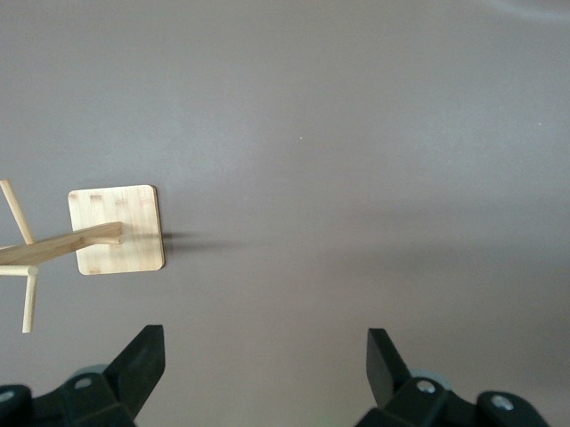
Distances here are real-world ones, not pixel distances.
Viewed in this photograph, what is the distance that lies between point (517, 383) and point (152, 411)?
731mm

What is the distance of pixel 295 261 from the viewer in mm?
653

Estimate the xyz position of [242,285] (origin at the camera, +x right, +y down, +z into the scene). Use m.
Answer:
(-0.086, 0.129, 0.659)

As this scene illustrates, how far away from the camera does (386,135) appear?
2.055 feet

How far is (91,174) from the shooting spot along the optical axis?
0.636 meters

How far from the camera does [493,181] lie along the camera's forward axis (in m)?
0.636

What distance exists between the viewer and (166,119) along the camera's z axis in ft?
2.049

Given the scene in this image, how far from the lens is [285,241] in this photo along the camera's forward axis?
0.649m

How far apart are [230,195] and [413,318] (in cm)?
42.3

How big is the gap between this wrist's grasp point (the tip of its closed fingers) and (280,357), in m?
0.554

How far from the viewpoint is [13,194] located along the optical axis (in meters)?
0.406

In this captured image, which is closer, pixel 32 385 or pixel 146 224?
pixel 146 224

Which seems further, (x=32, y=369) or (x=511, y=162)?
(x=32, y=369)

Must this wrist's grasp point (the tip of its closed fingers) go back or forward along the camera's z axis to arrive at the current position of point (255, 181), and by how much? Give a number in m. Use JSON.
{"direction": "forward", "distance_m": 0.472}

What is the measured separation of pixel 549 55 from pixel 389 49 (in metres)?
0.284

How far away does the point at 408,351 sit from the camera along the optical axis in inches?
26.49

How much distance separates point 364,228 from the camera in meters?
0.646

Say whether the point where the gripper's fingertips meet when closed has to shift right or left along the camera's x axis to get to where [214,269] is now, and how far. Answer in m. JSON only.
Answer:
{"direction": "left", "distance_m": 0.129}

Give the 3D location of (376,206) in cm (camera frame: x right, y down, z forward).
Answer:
(16.4, -2.0, 64.1)

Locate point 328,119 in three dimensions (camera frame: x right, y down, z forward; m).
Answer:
(0.073, -0.177, 0.623)

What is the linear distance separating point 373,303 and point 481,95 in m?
0.431

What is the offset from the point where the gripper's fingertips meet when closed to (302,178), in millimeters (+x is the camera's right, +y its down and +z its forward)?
(37, -134, 471)

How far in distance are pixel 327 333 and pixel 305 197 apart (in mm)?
266

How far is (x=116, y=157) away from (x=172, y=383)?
455mm
